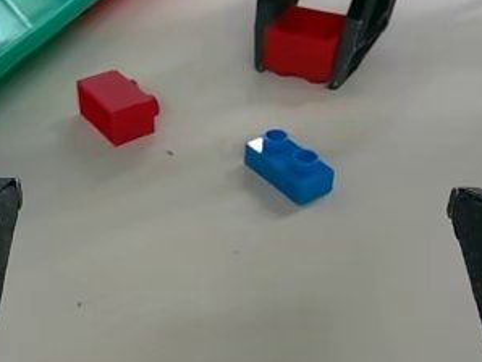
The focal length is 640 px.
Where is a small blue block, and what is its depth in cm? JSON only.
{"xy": [285, 165], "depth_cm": 21.6}
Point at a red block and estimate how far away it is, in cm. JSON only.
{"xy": [117, 105], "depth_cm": 23.9}
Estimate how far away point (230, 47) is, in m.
0.303
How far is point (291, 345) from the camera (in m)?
0.163
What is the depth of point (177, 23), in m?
0.328
